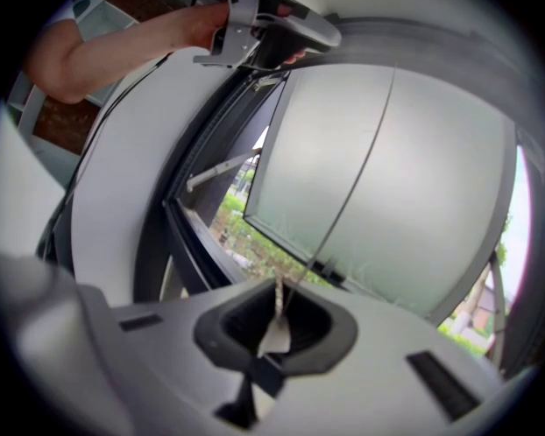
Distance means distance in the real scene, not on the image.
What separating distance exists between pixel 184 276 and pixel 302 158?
0.463 metres

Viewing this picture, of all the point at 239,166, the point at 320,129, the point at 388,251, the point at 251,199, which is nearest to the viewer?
the point at 388,251

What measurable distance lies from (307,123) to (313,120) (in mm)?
25

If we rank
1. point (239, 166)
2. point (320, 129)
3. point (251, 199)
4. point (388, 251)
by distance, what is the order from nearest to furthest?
1. point (388, 251)
2. point (320, 129)
3. point (239, 166)
4. point (251, 199)

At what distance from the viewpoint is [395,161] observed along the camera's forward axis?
0.250m

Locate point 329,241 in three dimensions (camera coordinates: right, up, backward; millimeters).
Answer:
(175, -73, -386)

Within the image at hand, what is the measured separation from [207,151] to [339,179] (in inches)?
15.87

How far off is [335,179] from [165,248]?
62.3cm

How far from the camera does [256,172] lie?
0.514m

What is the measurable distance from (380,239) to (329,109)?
0.435 meters

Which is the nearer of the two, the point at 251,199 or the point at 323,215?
the point at 323,215

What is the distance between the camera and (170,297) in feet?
1.677

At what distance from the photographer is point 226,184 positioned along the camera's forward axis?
0.541m

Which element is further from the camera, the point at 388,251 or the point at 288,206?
the point at 288,206

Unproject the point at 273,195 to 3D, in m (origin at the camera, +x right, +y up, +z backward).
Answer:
(0.005, 0.089, -0.517)

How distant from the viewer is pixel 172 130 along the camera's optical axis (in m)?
0.295

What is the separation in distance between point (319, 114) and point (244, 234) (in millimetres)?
1795

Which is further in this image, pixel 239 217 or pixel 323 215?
pixel 239 217

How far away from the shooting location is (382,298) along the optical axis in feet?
0.925

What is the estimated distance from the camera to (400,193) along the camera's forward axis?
251 millimetres

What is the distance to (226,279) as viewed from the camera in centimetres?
17.0

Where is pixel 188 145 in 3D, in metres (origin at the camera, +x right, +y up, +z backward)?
(-0.247, 0.209, -0.322)

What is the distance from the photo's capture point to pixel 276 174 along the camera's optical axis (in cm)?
50.1
